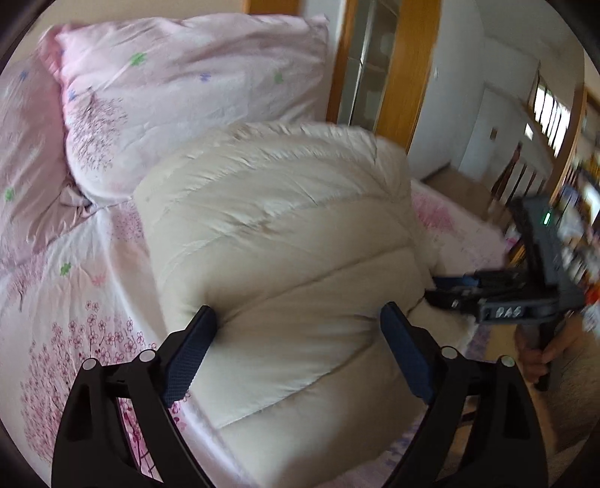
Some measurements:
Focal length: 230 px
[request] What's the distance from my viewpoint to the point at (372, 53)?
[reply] 41.4 in
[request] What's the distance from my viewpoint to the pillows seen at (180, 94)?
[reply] 10.4 in
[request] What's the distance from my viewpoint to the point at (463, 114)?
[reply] 79.2 in
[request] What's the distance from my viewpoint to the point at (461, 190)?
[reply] 109.2 in
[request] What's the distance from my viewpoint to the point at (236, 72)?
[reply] 11.2 in
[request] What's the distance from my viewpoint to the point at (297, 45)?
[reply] 12.6 in
